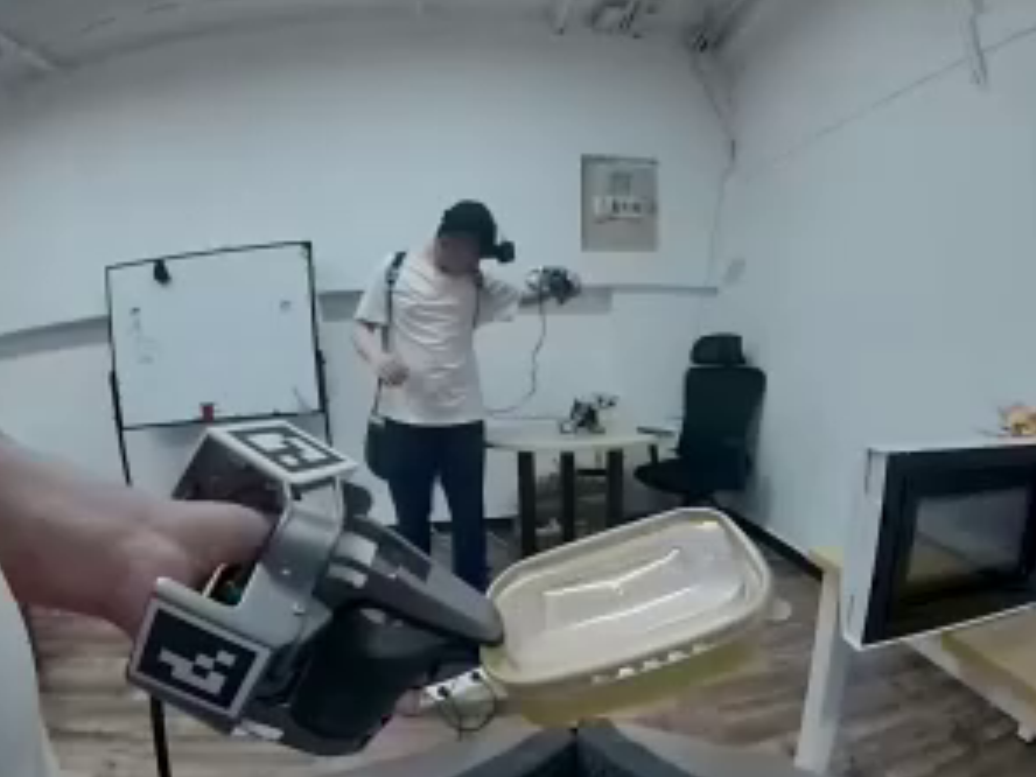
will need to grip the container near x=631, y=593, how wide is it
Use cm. 16.5 centimeters
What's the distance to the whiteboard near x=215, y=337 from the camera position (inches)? 92.5 inches
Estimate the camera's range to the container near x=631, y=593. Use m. 0.316 meters
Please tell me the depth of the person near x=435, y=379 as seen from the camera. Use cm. 179.9 centimeters
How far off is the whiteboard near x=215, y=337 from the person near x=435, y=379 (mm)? 1499 millimeters
